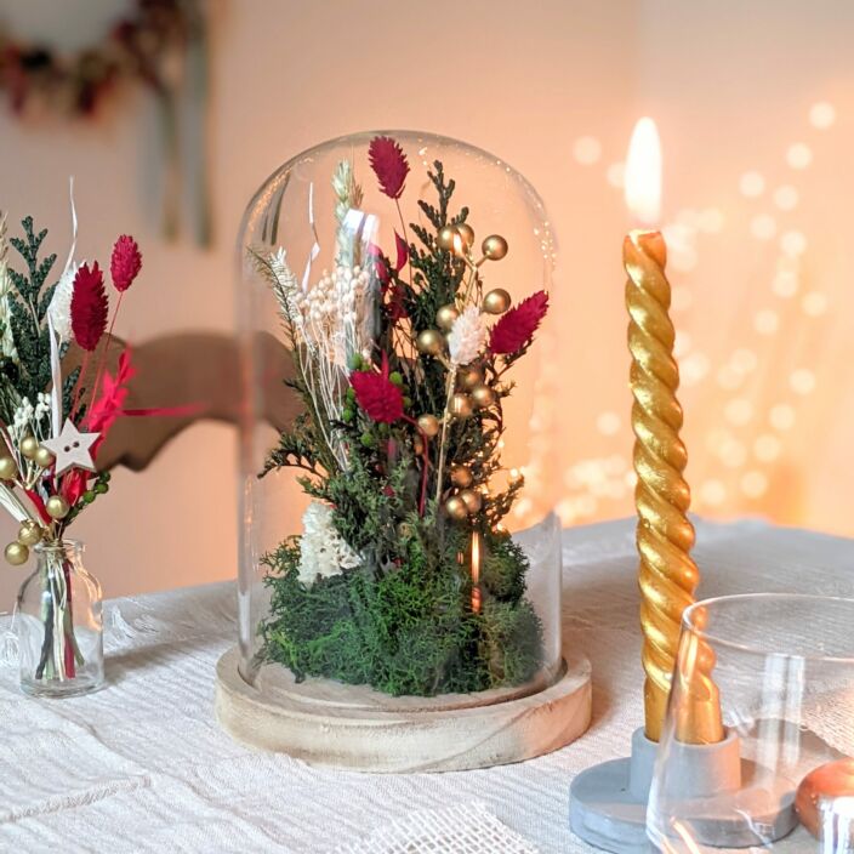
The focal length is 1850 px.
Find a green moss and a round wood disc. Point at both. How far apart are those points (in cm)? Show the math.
Green moss: at (403, 622), depth ≈ 75.6 cm
Round wood disc: at (402, 721), depth ≈ 73.0 cm
Offset across the image ≈ 3.6 cm
Depth offset = 75.6 - 73.0 = 2.6 cm
Distance = √(offset across the image² + depth offset²) = √(3.6² + 2.6²) = 4.4 cm
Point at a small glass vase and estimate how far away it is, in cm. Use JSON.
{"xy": [61, 625], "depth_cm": 83.9}
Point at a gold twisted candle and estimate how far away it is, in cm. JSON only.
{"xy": [664, 497], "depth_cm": 64.8}
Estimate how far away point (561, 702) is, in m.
0.759
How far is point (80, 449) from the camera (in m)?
0.823
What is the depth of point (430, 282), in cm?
76.5
